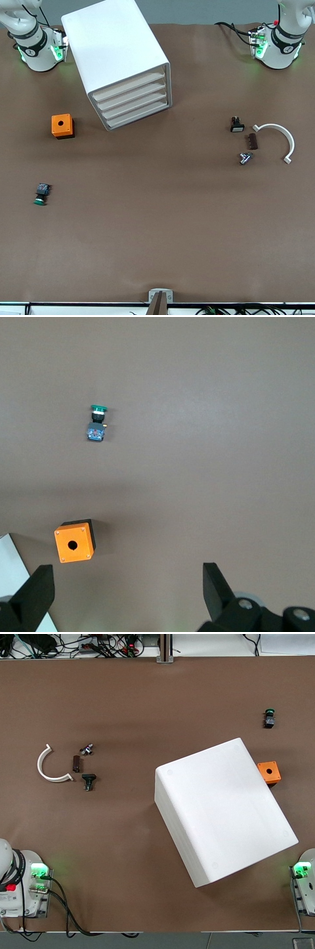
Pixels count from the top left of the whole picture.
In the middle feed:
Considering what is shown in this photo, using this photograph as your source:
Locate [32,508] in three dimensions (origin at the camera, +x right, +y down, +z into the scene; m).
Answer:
(-0.310, 0.084, 0.612)

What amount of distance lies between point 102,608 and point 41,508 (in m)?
0.309

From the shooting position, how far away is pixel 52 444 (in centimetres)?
59.4

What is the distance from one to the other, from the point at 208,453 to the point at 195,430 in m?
0.063

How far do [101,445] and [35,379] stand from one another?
0.214 metres

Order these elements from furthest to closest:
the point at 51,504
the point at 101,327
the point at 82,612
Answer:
the point at 82,612 > the point at 51,504 > the point at 101,327

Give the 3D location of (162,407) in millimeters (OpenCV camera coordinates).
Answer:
(12, -155, 595)

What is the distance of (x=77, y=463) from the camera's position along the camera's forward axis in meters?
0.603

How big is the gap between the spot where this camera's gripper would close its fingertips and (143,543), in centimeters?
48.7

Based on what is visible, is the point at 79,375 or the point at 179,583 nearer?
the point at 79,375

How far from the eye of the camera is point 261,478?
628 mm

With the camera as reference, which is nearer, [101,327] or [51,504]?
[101,327]

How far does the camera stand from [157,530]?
634mm

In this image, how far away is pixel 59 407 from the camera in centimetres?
58.4

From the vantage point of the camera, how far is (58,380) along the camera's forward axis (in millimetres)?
576

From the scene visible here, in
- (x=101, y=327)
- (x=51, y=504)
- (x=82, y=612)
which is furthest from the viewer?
(x=82, y=612)

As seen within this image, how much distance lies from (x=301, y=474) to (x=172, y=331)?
1.488 feet

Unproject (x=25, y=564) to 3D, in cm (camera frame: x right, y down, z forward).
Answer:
(-33.7, 23.1, 62.9)

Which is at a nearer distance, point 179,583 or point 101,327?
point 101,327

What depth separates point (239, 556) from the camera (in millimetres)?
652

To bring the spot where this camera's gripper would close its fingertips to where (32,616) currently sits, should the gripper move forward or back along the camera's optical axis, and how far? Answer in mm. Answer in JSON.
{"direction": "back", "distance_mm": 44}

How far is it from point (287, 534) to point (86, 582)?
52.8 centimetres

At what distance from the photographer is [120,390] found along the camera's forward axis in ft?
1.921

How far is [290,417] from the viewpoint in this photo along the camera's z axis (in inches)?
24.05

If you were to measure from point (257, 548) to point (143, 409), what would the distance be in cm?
44.9

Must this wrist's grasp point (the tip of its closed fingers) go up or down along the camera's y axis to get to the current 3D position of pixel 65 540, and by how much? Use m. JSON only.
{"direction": "down", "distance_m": 0.089}

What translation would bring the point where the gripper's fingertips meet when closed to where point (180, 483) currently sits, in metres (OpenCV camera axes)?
(0.075, -0.037, 0.458)
